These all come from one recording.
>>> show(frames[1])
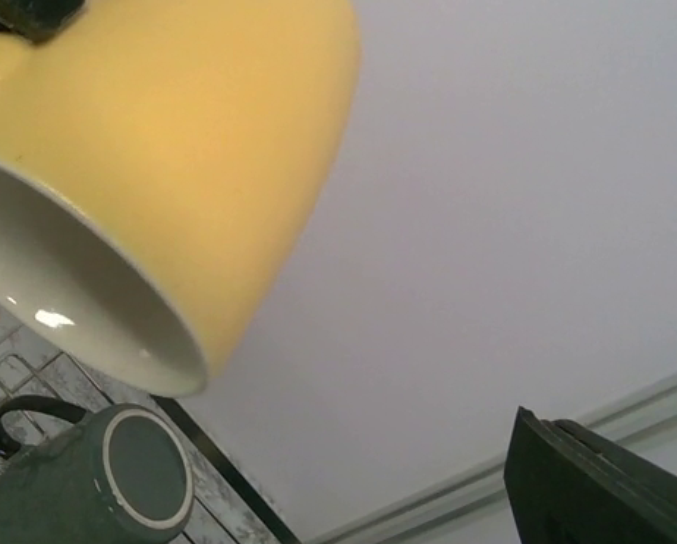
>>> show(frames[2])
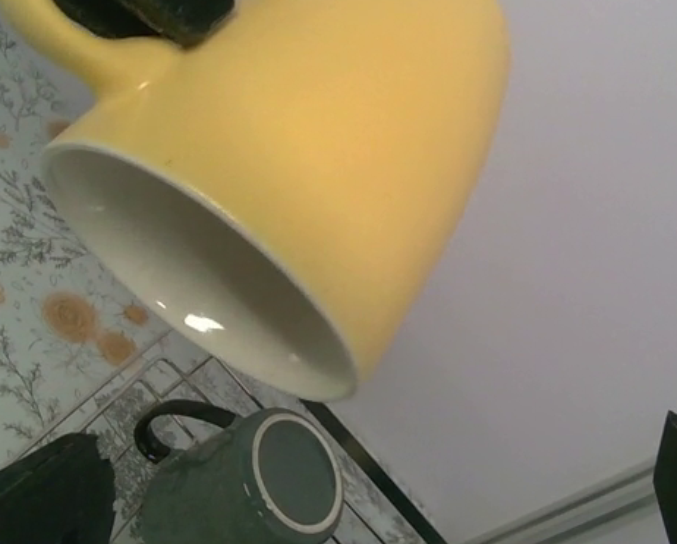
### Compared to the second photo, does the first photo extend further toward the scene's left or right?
Right.

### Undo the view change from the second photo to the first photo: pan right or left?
Left.

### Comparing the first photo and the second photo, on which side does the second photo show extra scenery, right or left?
Left.

